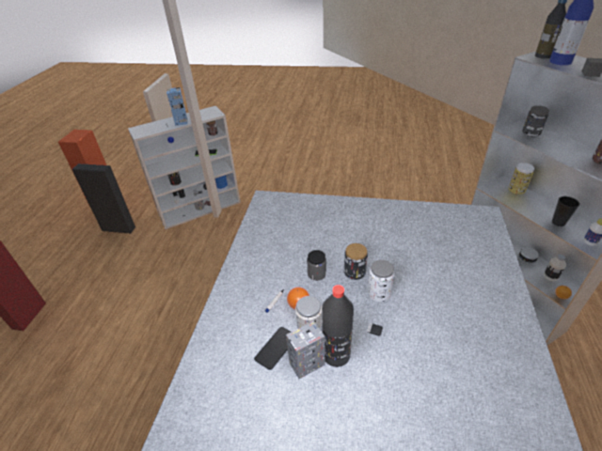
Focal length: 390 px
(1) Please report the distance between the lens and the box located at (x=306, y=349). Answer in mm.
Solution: 1098 mm.
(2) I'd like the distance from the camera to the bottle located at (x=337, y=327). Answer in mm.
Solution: 1068 mm.
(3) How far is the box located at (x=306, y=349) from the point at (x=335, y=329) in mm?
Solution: 104 mm.
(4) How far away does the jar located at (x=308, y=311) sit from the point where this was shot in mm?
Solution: 1243 mm.
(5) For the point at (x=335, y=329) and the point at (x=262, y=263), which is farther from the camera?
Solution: The point at (x=262, y=263).
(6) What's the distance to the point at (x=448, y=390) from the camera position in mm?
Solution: 1132 mm.
